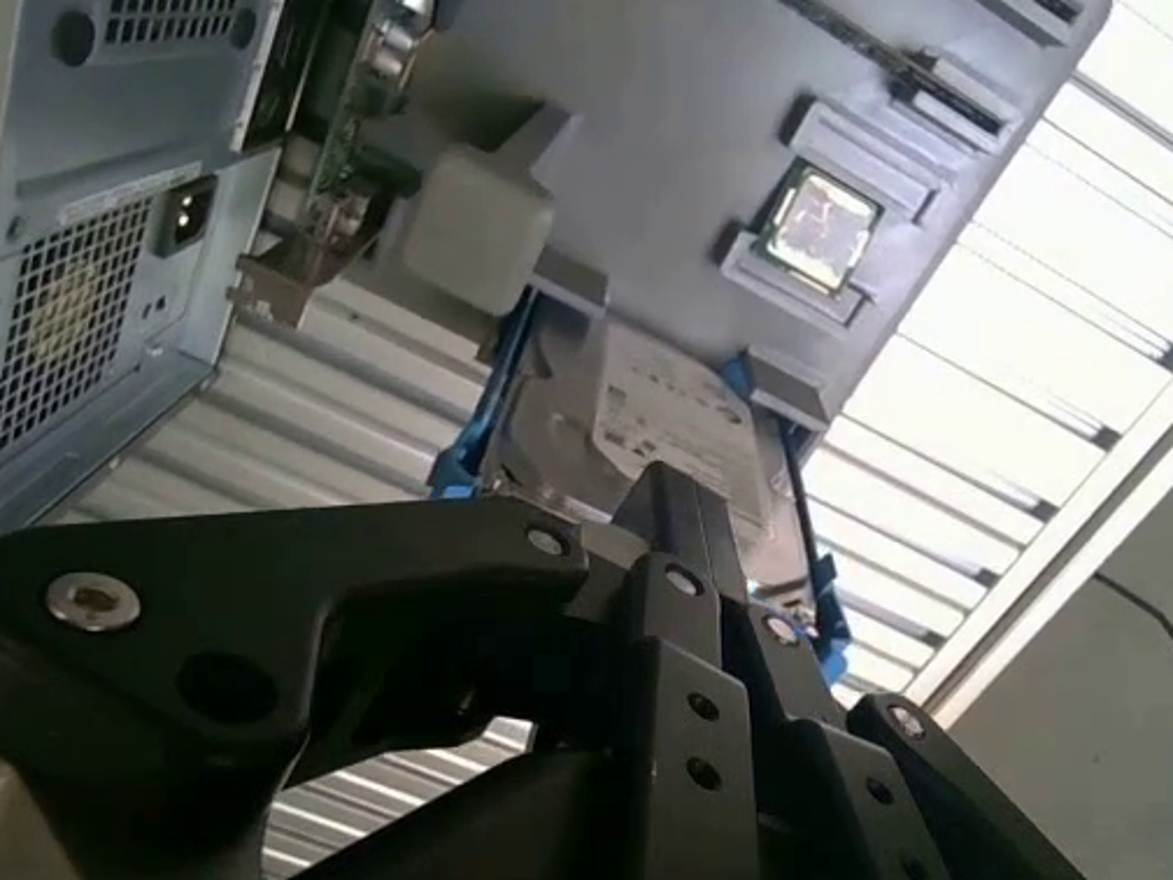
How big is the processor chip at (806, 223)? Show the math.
Actual size ≈ 3.6 cm
Edges: (775, 206), (863, 255)
Apparent size = √((863 - 775)² + (255 - 206)²) = 101 px
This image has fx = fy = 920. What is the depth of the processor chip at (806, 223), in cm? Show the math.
Distance from the camera = focal length × actual size / apparent size = 920 × 3.6 / 101 = 32.8 cm
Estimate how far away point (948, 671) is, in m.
0.45
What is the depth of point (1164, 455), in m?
0.39
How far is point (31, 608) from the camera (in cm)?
6.7
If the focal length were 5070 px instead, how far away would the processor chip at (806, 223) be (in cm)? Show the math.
Distance from the camera = focal length × actual size / apparent size = 5070 × 3.6 / 101 = 180.7 cm
